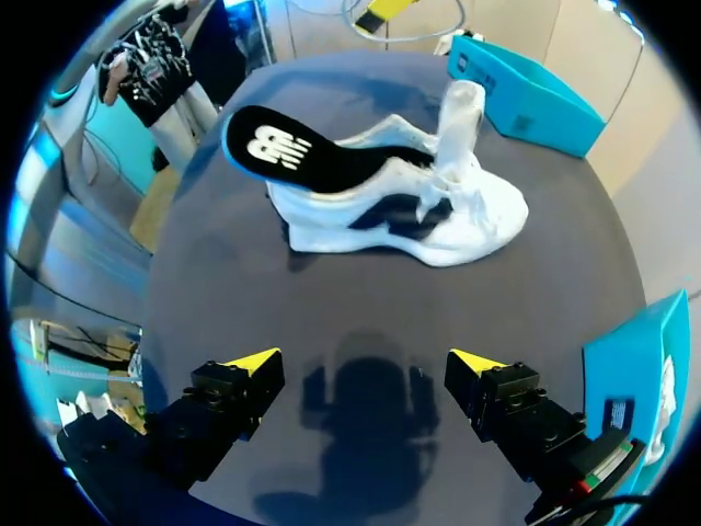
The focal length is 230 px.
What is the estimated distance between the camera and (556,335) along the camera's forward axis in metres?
0.209

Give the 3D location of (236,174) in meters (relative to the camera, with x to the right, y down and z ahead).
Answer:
(-0.213, -0.155, 0.312)

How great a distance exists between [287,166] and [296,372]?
0.190 meters

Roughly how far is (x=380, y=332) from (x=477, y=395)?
0.153 m

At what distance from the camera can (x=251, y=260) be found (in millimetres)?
255

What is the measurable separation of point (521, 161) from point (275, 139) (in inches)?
15.94

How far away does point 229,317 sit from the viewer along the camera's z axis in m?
0.230

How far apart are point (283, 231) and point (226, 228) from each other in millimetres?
93

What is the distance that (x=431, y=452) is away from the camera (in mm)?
174

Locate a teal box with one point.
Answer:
(526, 93)

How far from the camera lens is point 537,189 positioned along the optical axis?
0.957ft

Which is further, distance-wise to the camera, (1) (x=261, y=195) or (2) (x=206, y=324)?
(1) (x=261, y=195)

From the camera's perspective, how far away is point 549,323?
0.706ft

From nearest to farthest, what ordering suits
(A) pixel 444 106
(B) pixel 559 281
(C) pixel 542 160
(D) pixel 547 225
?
(A) pixel 444 106 < (B) pixel 559 281 < (D) pixel 547 225 < (C) pixel 542 160

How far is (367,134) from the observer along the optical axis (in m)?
0.195

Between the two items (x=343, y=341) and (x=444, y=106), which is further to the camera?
(x=343, y=341)

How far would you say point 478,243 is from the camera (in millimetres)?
220

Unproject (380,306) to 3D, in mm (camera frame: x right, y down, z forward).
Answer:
(15, 38, 233)
